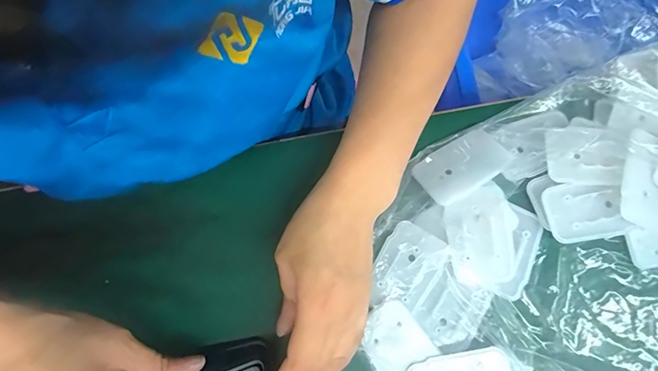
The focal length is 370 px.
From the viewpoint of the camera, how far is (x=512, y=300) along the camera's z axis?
0.277m

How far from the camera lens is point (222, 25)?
0.162m

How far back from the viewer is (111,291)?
28.7 centimetres

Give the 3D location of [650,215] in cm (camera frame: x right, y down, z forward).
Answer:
(23.6, 2.2, 28.0)

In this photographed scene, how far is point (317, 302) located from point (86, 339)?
0.133 metres

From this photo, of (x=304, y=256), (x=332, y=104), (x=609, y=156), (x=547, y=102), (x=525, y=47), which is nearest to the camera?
(x=304, y=256)

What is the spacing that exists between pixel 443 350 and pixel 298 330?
11.4cm

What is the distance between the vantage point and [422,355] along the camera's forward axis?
0.266m

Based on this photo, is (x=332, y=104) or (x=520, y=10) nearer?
(x=332, y=104)

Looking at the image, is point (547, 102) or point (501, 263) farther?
point (547, 102)

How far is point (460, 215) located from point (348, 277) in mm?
105

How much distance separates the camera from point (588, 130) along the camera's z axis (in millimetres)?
287

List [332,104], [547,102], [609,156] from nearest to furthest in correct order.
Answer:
[609,156] → [547,102] → [332,104]

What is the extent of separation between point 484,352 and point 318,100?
0.252m

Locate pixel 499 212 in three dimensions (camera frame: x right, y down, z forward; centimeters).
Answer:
(12.5, 1.9, 27.7)

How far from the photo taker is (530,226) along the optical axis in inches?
11.47

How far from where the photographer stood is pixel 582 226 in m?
0.279

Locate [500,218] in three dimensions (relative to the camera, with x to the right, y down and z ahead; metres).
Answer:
(0.125, 0.024, 0.277)

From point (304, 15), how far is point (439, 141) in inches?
6.30

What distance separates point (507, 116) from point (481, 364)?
18.9 centimetres

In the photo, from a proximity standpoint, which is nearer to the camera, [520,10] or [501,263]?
[501,263]

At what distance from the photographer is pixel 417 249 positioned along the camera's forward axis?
0.285 metres

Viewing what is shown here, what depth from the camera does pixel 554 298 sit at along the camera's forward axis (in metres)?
0.283
